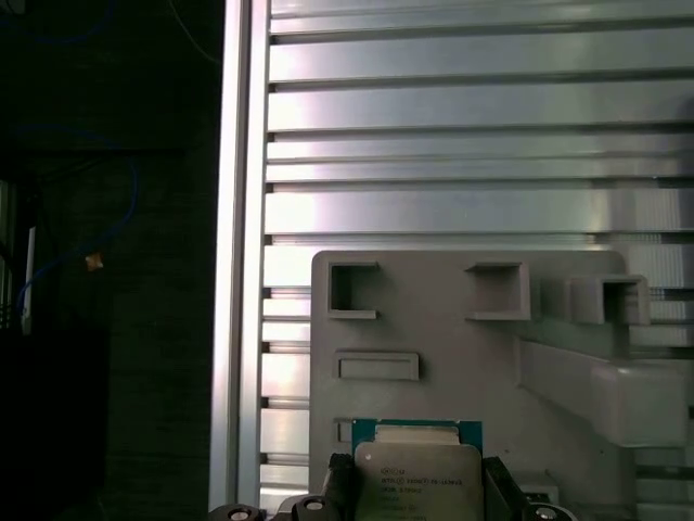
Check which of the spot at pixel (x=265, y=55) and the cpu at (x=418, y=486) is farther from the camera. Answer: the spot at pixel (x=265, y=55)
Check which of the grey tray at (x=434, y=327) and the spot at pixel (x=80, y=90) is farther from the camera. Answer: the spot at pixel (x=80, y=90)
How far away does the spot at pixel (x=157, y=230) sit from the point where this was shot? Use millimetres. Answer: 1315 mm
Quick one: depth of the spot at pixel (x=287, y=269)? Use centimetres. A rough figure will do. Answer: 32 cm
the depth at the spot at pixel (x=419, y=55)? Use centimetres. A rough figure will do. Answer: 32 cm
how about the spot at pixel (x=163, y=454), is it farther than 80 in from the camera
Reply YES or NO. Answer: NO
